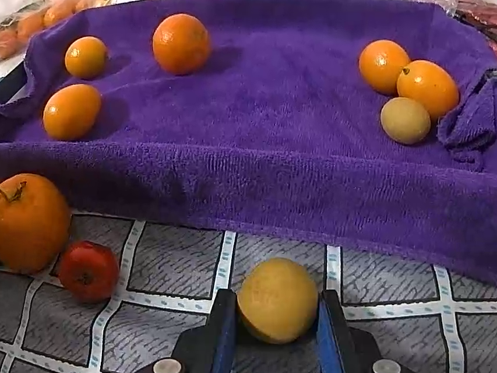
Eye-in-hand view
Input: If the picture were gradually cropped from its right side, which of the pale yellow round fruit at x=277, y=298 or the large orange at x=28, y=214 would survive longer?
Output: the large orange
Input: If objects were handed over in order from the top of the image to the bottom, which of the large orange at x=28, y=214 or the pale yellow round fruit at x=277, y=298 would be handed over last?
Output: the pale yellow round fruit
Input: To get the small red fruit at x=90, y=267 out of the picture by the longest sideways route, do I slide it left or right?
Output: right
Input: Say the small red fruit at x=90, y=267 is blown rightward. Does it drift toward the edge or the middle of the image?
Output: the middle
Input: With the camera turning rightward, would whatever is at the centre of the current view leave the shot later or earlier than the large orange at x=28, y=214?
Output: later
